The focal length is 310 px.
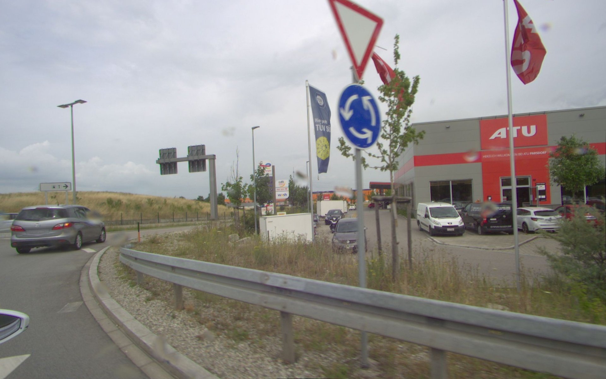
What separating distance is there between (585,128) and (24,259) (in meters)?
38.4

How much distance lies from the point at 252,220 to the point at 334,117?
852 inches

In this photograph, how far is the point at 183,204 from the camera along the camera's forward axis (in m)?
66.5

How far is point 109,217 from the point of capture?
4216cm

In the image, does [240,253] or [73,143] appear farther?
[73,143]

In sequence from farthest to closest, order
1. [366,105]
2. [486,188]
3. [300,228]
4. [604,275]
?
1. [486,188]
2. [300,228]
3. [604,275]
4. [366,105]

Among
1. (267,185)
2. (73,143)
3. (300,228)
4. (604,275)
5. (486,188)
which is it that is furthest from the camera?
(486,188)

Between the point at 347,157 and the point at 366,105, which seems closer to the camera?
the point at 366,105

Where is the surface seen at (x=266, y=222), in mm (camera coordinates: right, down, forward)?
(-1832, 1268, 15243)

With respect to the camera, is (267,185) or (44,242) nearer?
(44,242)

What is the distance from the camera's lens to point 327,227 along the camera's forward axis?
29.5 m

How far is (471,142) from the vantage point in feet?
95.7

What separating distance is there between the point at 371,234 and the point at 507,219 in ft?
26.9

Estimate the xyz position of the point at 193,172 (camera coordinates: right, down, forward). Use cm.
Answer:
(-1293, -262, 3656)

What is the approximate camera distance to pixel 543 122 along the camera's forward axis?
27.9m

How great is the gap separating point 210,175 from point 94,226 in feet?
73.6

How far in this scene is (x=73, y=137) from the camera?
19699mm

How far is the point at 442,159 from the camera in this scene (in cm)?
2972

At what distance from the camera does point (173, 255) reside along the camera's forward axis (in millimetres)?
9221

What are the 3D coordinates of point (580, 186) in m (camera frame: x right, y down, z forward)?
(14.36, -0.42, 16.06)

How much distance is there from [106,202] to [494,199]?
49900mm

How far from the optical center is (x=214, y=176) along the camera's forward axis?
35.1 m

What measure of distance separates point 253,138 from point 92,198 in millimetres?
39015
